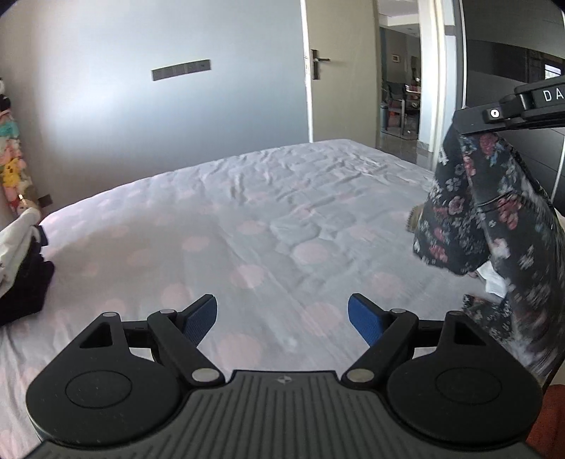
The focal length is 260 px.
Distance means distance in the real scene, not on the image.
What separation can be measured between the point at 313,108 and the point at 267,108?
38.2 cm

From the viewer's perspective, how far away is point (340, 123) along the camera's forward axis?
214.2 cm

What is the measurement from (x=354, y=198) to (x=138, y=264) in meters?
0.636

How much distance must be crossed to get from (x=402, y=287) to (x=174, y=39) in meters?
2.054

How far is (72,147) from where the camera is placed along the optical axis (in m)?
1.411

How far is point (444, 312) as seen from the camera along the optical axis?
404 mm

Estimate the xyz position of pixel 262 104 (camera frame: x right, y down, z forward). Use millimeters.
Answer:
(-172, -1027, 1881)

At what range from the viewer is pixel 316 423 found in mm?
44

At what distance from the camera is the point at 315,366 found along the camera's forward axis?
34.7cm

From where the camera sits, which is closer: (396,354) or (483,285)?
(396,354)

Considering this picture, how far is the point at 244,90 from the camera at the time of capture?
1.781 metres

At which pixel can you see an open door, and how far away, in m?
(339, 71), 1.875 m

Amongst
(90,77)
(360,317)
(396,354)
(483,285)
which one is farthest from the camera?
(90,77)

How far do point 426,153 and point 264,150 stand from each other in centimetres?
266.7

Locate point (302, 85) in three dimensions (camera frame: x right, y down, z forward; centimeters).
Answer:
(14.1, -121.6, 188.2)

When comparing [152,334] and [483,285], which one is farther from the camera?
[483,285]

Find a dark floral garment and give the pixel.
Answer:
(484,219)

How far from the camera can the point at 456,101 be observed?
1434 millimetres

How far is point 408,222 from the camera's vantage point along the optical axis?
2.073 feet
